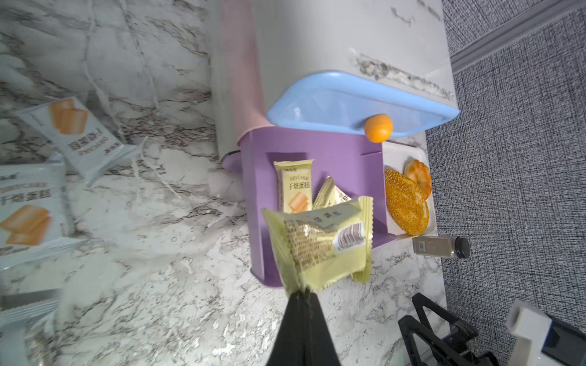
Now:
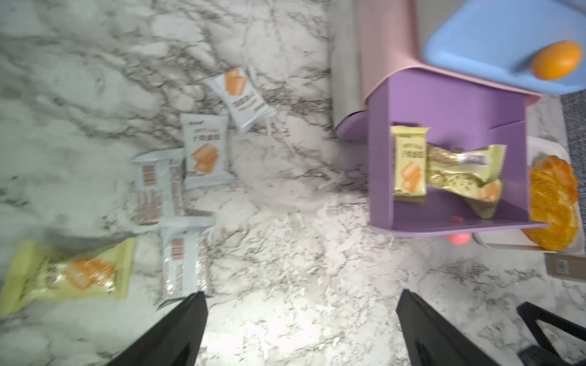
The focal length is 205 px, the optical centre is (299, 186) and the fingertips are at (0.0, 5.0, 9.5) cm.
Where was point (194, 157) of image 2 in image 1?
[5, 227]
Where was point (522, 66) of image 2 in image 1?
[361, 125]
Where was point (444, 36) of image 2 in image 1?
[281, 110]
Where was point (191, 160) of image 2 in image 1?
[2, 231]
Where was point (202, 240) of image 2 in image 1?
[33, 336]
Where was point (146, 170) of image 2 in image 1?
out of view
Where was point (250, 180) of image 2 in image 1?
[112, 236]
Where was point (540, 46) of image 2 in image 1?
[367, 115]
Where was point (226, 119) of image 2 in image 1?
[61, 166]
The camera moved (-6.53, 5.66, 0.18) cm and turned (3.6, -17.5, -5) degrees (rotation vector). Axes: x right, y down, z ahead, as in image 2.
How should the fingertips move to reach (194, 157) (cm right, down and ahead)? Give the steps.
In image 1: (5, 227)
Lens distortion: small
Corrected for the turn = (5, 227) rotated by (-3.6, 17.5, 5) degrees = (138, 210)
Disparity in x = 138 − 194 = -56 px
Pixels from centre = 138 − 299 = -161 px
Depth = (focal length × move right − pixels from centre × move ahead) ÷ disparity = (205 × (-6.53) − (-161) × 0.18) ÷ (-56) = (-1338.65 − (-28.98)) ÷ (-56) = -1309.67 ÷ (-56) = 23.4 cm
Right of the camera ≈ -12.0 cm
Down from the camera ≈ -3.1 cm
From the fingertips = (right, down, depth) − fingertips = (-12.0, -3.1, 23.4) − (0.0, 5.0, 9.5) = (-12.0, -8.1, 13.9) cm
Between the fingers? no
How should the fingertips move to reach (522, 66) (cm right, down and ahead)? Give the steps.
In image 1: (361, 125)
Lens distortion: small
Corrected for the turn = (361, 125) rotated by (-3.6, 17.5, 5) degrees = (443, 140)
Disparity in x = 443 − 522 = -79 px
Pixels from centre = 443 − 299 = 144 px
Depth = (focal length × move right − pixels from centre × move ahead) ÷ disparity = (205 × (-6.53) − 144 × 0.18) ÷ (-79) = (-1338.65 − 25.92) ÷ (-79) = -1364.57 ÷ (-79) = 17.3 cm
Right of the camera ≈ 18.9 cm
Down from the camera ≈ -9.6 cm
From the fingertips = (right, down, depth) − fingertips = (18.9, -9.6, 17.3) − (0.0, 5.0, 9.5) = (18.9, -14.6, 7.8) cm
Between the fingers? no
